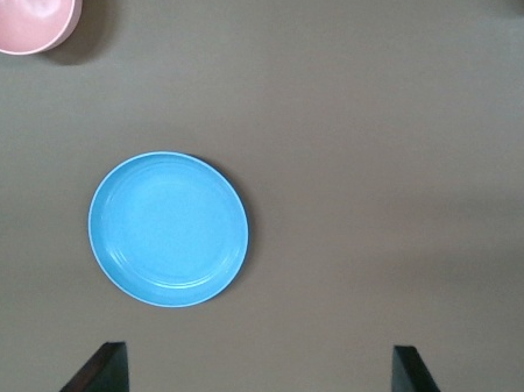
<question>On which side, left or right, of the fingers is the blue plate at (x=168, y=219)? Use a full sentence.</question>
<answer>The lateral correction needed for the blue plate at (x=168, y=219) is to the left.</answer>
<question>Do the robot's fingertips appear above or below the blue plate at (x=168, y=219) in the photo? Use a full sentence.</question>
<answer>In the photo, the robot's fingertips are below the blue plate at (x=168, y=219).</answer>
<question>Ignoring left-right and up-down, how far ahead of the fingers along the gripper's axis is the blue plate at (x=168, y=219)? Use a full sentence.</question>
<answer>Depth-wise, along the approach, the blue plate at (x=168, y=219) lies in front of the fingers by 0.41 m.</answer>
